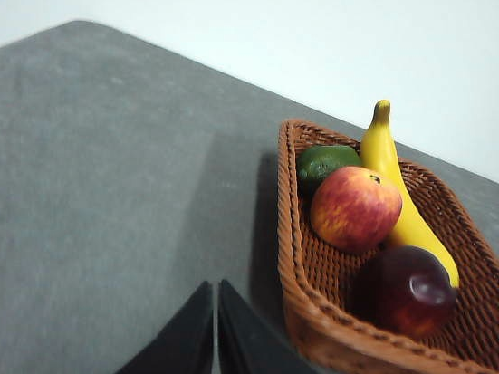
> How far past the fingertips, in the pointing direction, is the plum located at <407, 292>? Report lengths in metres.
0.114 m
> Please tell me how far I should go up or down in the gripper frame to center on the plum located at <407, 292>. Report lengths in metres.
down 0.076 m
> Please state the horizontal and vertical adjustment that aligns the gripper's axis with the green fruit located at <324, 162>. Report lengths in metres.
right 0.102 m, down 0.037 m
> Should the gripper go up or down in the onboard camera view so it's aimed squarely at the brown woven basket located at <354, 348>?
down
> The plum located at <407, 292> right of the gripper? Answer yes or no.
yes
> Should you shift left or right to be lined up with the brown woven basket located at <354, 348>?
right
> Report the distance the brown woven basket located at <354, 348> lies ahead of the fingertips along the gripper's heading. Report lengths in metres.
0.066 m
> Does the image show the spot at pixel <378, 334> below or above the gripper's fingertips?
below
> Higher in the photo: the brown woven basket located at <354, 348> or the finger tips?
the finger tips
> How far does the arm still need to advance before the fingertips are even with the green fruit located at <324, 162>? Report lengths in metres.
0.271 m
